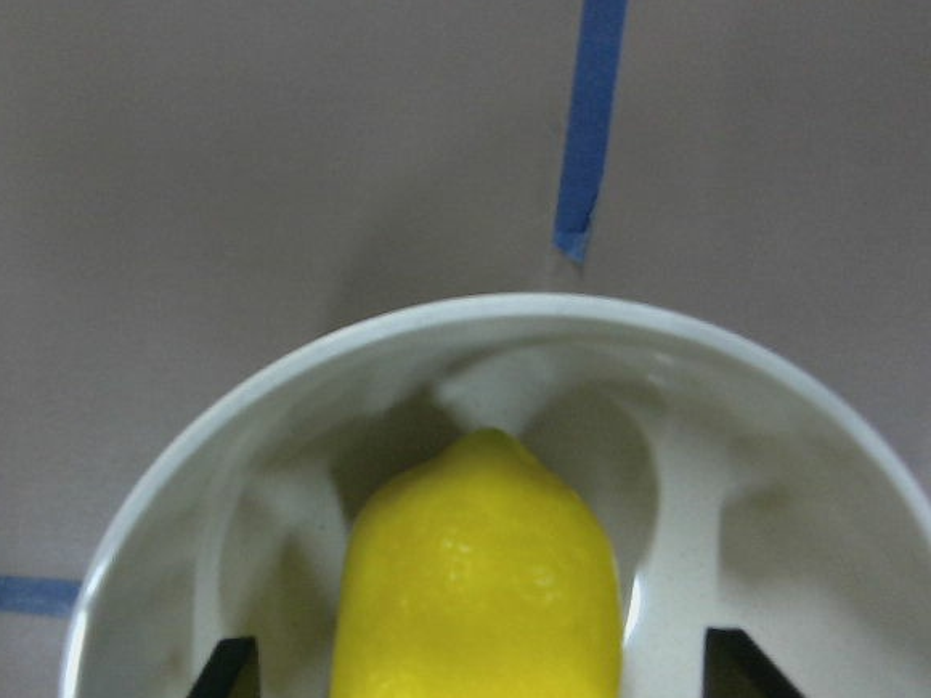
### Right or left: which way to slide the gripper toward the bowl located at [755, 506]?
Pretty sure it's right.

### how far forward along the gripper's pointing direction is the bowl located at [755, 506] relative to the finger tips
27 mm in the pointing direction.

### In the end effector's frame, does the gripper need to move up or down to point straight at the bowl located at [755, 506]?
Go up.

